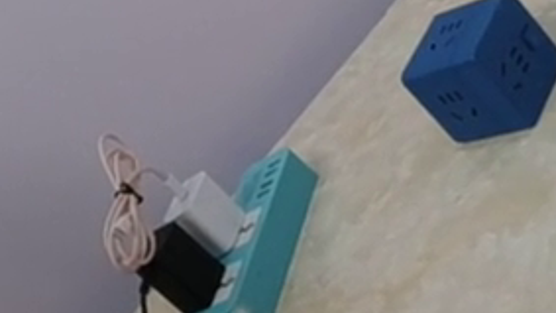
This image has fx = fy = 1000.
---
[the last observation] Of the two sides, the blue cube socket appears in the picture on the right.
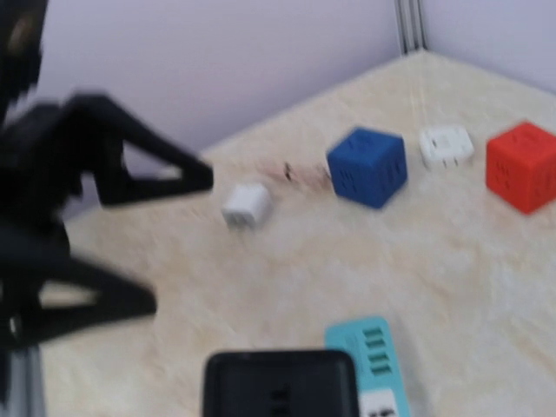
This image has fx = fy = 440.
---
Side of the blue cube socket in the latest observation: right.
